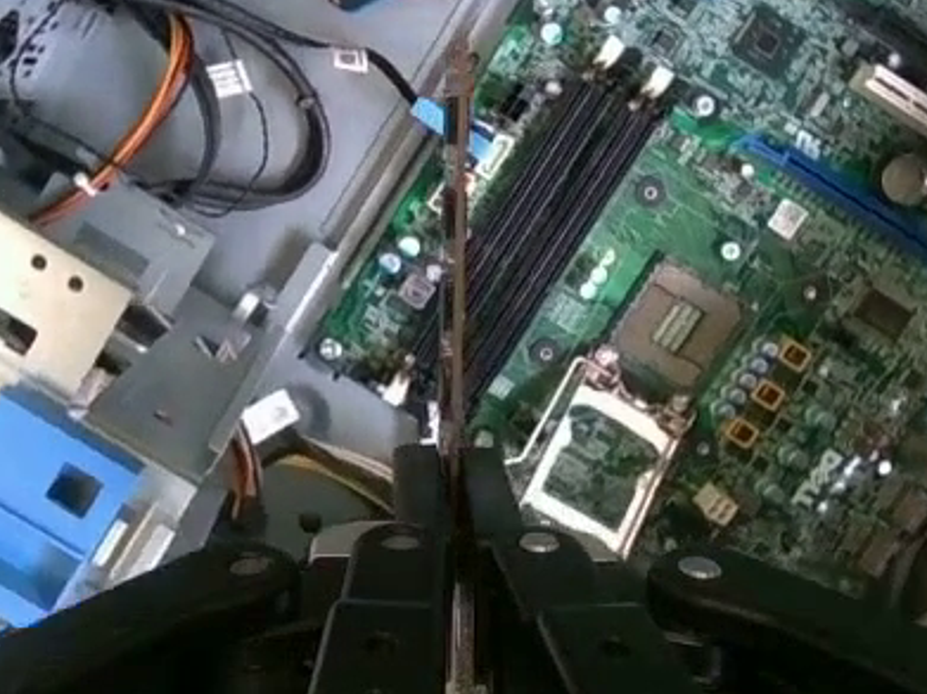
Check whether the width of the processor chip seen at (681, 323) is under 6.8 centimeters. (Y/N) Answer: Y.
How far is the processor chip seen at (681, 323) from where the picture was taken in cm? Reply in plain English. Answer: The camera is 36.9 centimeters from the processor chip seen at (681, 323).
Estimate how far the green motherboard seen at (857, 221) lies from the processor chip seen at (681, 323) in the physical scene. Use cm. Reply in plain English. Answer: ~7.8 centimeters
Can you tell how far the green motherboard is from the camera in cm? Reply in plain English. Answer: Close to 36.3 centimeters.
